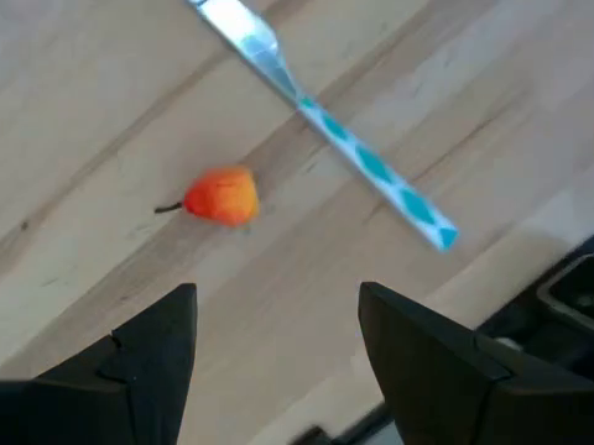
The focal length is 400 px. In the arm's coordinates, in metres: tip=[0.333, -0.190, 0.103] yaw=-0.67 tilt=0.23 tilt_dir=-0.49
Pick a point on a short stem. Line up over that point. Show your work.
Short stem: at (168, 208)
Where the gripper would land: (221, 213)
Error right in the image ≈ -0.022 m
Error up in the image ≈ -0.002 m
Image right, in the arm's axes = (cos(yaw), sin(yaw)) = (cos(-0.67), sin(-0.67)) = (0.784, -0.621)
Image up, in the arm's axes = (-sin(yaw), cos(yaw)) = (0.621, 0.784)
Move = error right × image right + error up × image up = -0.022 × (0.784, -0.621) + (-0.002) × (0.621, 0.784) = (-0.018, 0.012) m
New position = tip + move = (0.333, -0.190) + (-0.018, 0.012) = (0.315, -0.178) m
Length of the move = √((-0.018)² + 0.012²) = 0.022 m
Lined up to begin with (within 0.02 m)? 0.022 ≥ 0.02, so no
